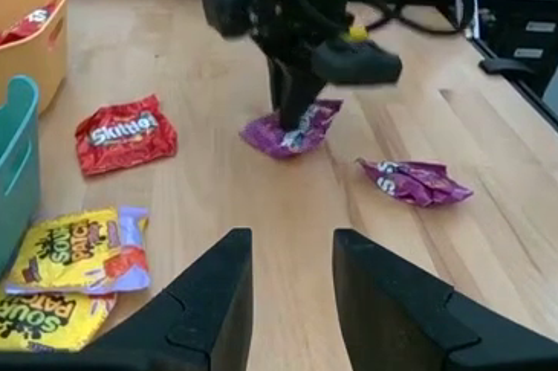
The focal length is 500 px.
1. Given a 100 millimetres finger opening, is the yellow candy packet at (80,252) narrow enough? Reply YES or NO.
YES.
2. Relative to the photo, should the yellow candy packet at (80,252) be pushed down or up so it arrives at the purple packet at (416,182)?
Up.
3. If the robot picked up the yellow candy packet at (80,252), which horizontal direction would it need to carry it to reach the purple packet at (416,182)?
Right.
